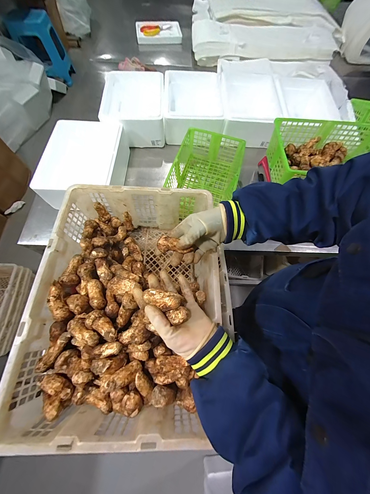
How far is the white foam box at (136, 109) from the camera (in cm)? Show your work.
Opposite edges: (131, 71), (131, 147)
Physical size ~ 31.7 cm
Size in the image = 147 - 71 = 76 px
Focal length ~ 180 px
Distance = focal length * physical size / size in the image = 180 * 31.7 / 76 = 75.1 cm
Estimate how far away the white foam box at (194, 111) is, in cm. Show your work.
Opposite edges: (179, 70), (179, 145)
Physical size ~ 31.6 cm
Size in the image = 145 - 70 = 75 px
Distance = focal length * physical size / size in the image = 180 * 31.6 / 75 = 75.8 cm
